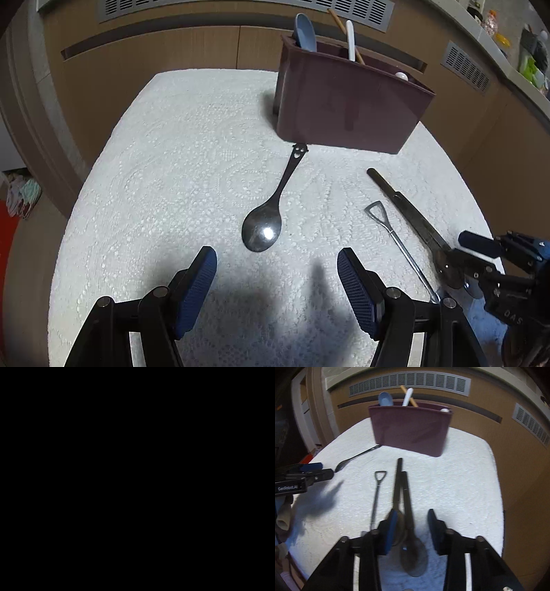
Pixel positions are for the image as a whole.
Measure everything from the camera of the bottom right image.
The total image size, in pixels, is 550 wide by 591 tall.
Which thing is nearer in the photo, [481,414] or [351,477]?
[351,477]

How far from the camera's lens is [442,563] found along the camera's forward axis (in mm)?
103

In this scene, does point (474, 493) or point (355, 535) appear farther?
point (474, 493)

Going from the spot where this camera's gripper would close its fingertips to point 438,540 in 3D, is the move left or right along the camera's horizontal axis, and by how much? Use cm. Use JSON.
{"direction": "right", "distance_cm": 2.1}

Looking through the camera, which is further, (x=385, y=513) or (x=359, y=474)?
(x=359, y=474)

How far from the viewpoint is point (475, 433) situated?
335mm

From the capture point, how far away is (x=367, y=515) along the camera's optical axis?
0.465 ft

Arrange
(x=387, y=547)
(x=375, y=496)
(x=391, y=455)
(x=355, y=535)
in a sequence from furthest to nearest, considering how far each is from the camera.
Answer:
(x=391, y=455)
(x=375, y=496)
(x=355, y=535)
(x=387, y=547)

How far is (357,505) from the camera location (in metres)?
0.151

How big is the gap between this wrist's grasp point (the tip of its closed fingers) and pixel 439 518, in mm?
42

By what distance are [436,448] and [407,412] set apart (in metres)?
0.096

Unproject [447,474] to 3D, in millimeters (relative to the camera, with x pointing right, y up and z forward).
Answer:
(69, 19, 196)

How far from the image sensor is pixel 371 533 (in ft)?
0.248

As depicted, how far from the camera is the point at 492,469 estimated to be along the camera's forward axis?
0.214m

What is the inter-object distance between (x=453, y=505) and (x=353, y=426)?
1.587 feet

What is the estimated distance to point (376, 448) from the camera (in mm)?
246

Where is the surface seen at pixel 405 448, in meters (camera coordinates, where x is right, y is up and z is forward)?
(-0.015, 0.083, 0.239)

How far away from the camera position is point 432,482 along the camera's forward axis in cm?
18.3

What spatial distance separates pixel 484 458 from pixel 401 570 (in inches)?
12.35

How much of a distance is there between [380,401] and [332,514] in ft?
0.897

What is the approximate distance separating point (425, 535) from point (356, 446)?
27.8 centimetres

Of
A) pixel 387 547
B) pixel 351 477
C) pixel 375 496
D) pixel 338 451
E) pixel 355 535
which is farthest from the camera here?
pixel 338 451

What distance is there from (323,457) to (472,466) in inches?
16.58

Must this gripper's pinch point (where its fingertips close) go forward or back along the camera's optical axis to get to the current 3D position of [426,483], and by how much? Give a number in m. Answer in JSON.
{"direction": "forward", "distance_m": 0.051}

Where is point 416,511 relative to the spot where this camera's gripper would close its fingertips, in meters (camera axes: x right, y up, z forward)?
(0.006, -0.003, 0.020)

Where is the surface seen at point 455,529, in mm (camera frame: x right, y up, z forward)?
(62, -64, 131)

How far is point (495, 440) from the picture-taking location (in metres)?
0.305
